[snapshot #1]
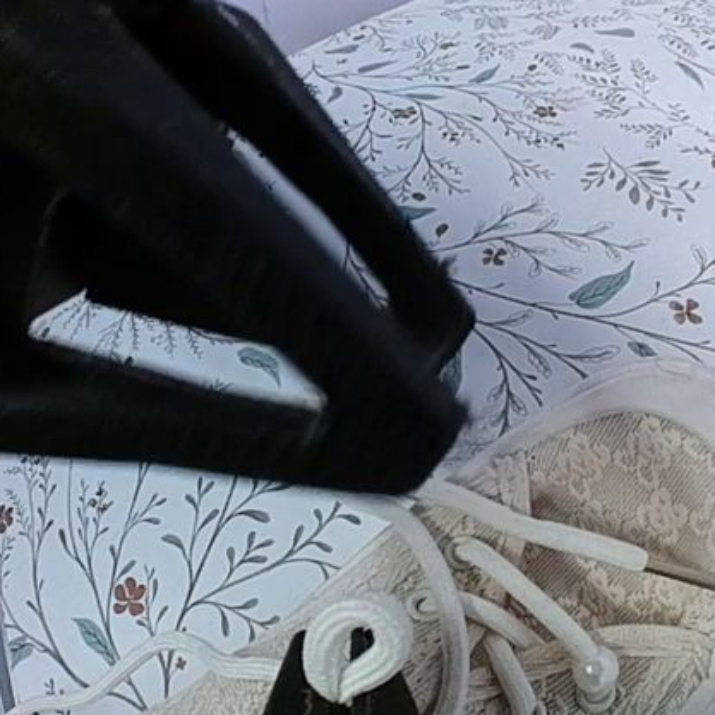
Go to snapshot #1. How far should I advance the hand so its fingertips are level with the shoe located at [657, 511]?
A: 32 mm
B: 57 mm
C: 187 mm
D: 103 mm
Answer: A: 32 mm
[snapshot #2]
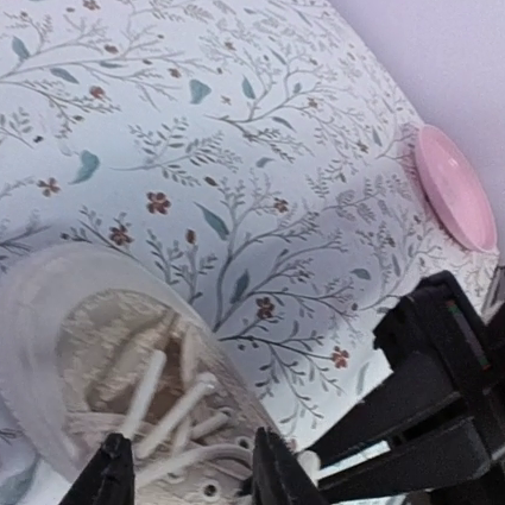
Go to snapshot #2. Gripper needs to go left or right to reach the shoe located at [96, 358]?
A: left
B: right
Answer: A: left
